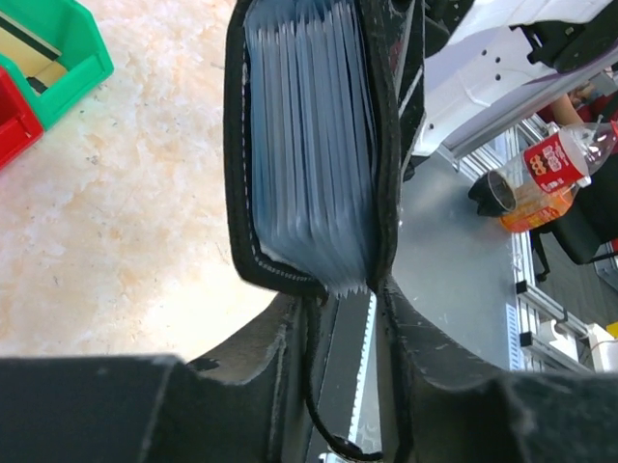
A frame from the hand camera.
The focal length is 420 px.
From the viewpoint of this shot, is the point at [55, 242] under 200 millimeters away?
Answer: no
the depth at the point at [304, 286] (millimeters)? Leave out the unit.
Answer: 109
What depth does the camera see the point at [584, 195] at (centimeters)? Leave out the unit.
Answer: 260.2
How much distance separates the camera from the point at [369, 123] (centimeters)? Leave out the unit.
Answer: 9.4
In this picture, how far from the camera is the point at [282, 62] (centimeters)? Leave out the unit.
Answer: 10.0
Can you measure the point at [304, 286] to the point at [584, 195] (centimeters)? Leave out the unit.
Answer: 309.9
